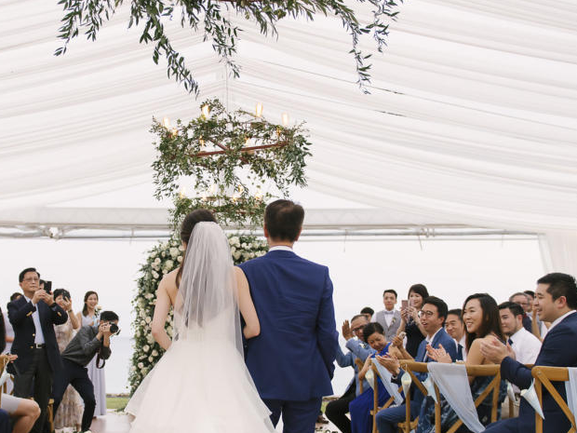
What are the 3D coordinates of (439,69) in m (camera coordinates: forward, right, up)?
(7.70, 1.35, 1.32)

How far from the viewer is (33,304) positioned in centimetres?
753

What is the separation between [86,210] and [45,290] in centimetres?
549

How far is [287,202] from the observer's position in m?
3.81

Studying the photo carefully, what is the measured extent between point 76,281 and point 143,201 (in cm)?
178

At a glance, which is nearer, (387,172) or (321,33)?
(321,33)

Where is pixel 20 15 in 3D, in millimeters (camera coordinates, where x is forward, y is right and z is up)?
(6742, -2244, 1688)

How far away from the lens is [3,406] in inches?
228

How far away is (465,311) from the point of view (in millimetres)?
5354

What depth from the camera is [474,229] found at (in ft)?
48.2

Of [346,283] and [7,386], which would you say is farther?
[346,283]

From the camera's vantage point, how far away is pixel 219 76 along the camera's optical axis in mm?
10166

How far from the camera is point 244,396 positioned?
3407mm

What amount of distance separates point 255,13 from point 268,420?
2.08m

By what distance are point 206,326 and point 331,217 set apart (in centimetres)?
1058

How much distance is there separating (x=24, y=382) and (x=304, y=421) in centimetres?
445

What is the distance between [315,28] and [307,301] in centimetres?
450

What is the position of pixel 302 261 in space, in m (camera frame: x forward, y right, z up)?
(3.73, 0.06, -0.20)

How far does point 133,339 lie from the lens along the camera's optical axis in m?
8.71

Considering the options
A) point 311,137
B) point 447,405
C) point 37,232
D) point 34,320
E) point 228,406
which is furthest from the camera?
point 37,232

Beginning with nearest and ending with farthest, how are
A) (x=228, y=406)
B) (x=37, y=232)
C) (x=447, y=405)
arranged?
(x=228, y=406) < (x=447, y=405) < (x=37, y=232)

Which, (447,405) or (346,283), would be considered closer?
(447,405)

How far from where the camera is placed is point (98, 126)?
9.60 metres
